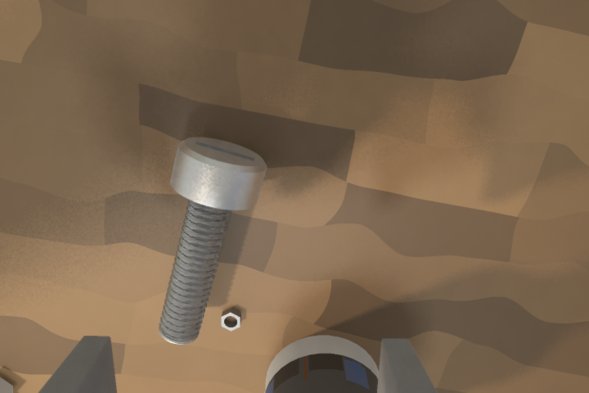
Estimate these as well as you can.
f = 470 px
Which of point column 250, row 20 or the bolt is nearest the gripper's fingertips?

the bolt

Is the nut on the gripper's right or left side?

left

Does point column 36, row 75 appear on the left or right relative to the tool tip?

left

